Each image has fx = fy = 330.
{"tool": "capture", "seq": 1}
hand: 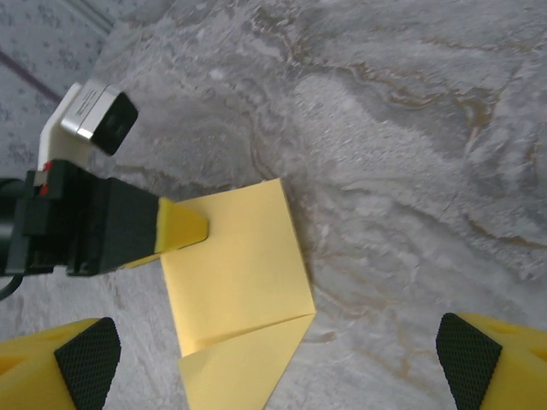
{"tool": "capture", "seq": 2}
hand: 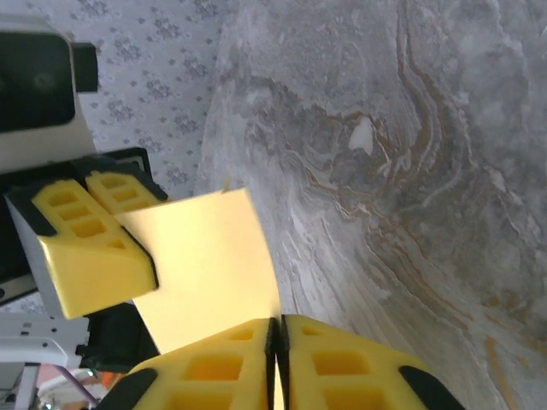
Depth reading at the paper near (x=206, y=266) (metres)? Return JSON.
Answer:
{"value_m": 0.101}
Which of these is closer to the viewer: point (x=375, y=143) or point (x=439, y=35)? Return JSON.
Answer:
{"value": "point (x=439, y=35)"}
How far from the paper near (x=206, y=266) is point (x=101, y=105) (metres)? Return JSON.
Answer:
{"value_m": 0.650}
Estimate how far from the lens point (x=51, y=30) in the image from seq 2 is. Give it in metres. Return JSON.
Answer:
{"value_m": 0.138}
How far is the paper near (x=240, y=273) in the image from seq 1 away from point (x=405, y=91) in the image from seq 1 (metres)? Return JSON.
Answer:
{"value_m": 0.176}
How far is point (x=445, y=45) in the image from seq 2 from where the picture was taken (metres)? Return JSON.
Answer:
{"value_m": 0.127}
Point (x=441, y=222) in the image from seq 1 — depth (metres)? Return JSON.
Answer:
{"value_m": 0.193}
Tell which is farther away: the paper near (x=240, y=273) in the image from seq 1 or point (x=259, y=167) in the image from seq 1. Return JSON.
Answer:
{"value": "point (x=259, y=167) in the image from seq 1"}
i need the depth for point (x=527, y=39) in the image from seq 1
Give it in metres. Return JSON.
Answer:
{"value_m": 0.204}
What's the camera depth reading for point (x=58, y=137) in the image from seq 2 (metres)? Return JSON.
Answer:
{"value_m": 0.161}
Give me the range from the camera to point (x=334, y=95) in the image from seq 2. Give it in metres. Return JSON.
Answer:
{"value_m": 0.201}
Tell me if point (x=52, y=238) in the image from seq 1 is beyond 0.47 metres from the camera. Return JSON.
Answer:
{"value": false}
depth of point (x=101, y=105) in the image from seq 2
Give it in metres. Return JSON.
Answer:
{"value_m": 0.633}
